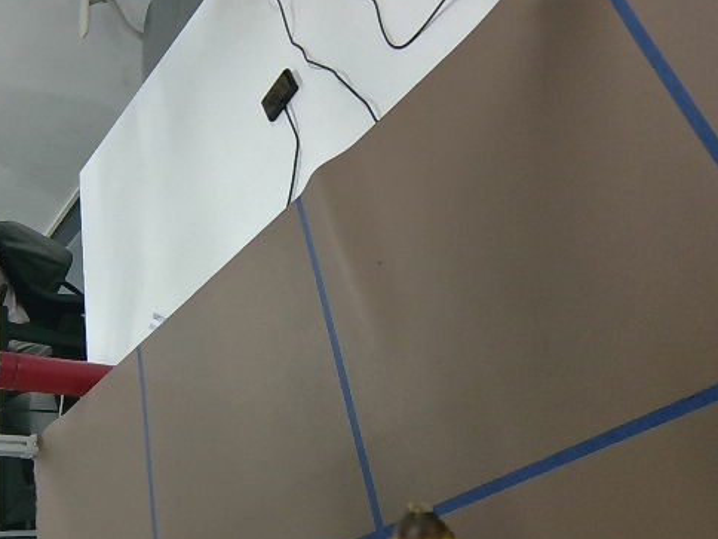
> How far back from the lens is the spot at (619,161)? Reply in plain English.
539 mm from the camera.
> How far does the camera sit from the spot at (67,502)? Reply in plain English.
The camera is 1113 mm from the spot at (67,502).
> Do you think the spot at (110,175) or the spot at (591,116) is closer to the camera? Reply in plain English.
That would be the spot at (591,116).
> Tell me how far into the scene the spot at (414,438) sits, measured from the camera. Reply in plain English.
That's 625 mm.
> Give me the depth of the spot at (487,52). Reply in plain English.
Roughly 660 mm.
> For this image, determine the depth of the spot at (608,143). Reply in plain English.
Roughly 550 mm from the viewpoint.
